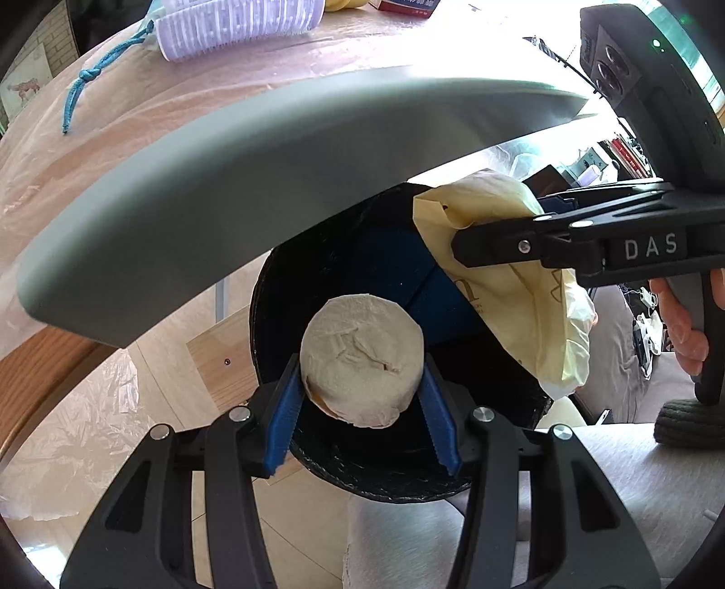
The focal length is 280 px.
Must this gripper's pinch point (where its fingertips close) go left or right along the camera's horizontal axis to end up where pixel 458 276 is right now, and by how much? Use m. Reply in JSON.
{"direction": "right", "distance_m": 0.045}

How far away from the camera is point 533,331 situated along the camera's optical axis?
117 mm

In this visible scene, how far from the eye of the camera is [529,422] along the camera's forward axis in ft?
0.554

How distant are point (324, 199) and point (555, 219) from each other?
77mm

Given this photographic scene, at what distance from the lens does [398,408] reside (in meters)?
0.096

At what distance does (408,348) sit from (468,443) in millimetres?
44

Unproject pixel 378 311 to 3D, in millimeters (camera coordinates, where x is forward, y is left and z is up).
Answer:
(111, -7, -6)

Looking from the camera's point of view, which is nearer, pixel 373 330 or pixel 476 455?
pixel 476 455

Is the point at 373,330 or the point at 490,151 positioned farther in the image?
the point at 490,151

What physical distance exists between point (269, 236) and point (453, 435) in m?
0.071

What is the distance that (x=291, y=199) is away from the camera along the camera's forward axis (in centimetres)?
5.5

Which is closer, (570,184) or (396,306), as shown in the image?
(396,306)

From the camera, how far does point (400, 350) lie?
0.102 meters

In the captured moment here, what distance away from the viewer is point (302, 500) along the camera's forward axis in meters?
0.653

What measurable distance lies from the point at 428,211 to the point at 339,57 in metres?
0.075

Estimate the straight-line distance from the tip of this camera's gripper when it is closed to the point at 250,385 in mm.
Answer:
288

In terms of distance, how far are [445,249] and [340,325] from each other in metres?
0.055

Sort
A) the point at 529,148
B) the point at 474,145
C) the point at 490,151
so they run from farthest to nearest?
the point at 490,151
the point at 529,148
the point at 474,145

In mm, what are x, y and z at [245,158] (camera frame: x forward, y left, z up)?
(38, 18, 22)

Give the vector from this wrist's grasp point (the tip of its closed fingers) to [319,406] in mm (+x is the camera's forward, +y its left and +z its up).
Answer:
(-31, 15, -7)

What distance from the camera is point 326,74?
0.237ft

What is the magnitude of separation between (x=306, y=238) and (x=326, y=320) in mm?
100

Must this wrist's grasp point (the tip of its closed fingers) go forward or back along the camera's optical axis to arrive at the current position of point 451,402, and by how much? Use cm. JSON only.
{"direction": "back", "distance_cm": 4.9}

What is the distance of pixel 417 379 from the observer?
99mm

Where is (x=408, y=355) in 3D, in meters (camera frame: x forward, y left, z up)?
(0.102, -0.018, -0.022)

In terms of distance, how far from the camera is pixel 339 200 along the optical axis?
66mm

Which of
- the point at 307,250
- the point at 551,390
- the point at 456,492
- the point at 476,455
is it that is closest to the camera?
the point at 476,455
